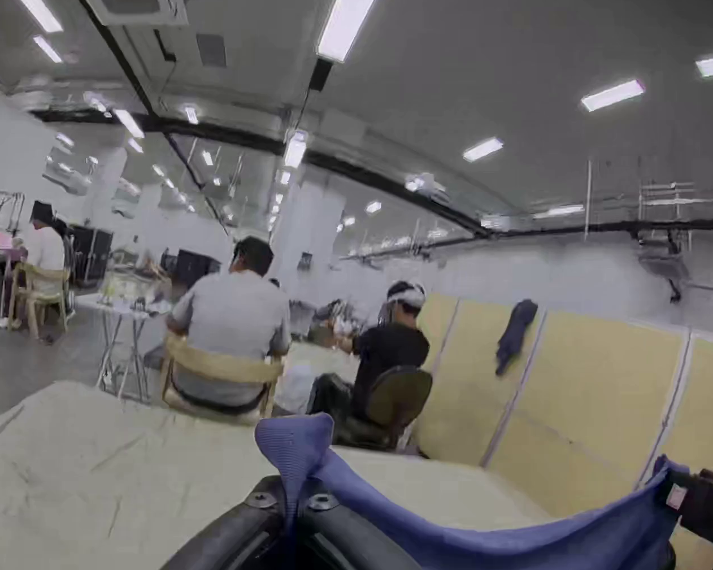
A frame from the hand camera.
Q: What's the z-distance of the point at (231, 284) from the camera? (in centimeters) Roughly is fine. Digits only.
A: 131
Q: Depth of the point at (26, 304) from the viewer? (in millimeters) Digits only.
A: 1851
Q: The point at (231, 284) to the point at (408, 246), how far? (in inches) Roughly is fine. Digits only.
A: 286
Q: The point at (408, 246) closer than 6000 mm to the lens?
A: No
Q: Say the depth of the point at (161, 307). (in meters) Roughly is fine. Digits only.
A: 1.60
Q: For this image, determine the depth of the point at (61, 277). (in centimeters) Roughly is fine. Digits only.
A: 214
